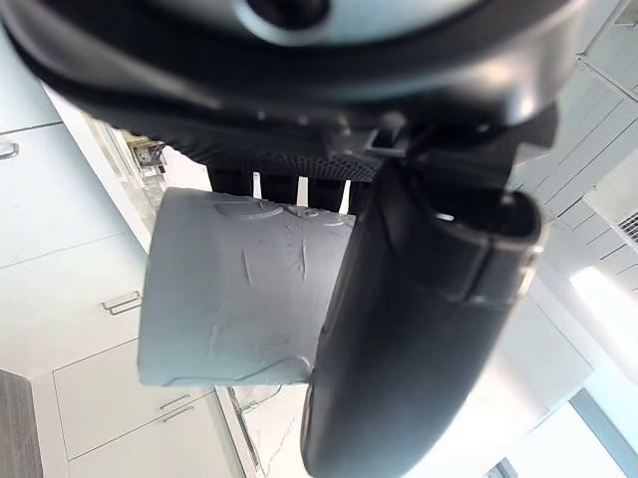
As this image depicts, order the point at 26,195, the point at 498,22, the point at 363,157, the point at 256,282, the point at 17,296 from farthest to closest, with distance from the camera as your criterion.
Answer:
1. the point at 17,296
2. the point at 26,195
3. the point at 256,282
4. the point at 363,157
5. the point at 498,22

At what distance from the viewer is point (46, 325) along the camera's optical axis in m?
1.146

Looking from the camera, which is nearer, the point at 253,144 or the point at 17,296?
the point at 253,144

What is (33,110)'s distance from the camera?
2.114ft

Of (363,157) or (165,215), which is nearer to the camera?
(363,157)

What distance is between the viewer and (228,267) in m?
0.094

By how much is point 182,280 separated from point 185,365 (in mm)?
24

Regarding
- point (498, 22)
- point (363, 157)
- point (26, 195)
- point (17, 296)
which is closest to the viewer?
point (498, 22)

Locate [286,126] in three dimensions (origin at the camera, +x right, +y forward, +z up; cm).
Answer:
(-0.8, 5.4, 2.2)

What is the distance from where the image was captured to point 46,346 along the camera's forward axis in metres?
1.239

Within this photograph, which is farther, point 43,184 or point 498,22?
point 43,184

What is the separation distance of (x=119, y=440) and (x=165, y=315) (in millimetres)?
1787

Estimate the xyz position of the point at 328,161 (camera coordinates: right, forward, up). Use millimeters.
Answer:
(-1, 72, 21)

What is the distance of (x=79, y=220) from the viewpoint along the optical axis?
0.890m

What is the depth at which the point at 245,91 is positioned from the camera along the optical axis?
0.050 m

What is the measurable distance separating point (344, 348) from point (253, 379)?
0.037 metres

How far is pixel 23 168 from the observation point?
71.9cm

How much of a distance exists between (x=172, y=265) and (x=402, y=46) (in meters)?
0.082

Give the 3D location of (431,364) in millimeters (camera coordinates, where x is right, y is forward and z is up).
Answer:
(21, 64, -24)

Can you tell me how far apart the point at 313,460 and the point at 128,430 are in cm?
178.5

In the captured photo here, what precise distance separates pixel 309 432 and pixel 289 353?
22 mm

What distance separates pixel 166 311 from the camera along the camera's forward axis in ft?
0.283

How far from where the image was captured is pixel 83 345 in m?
1.347
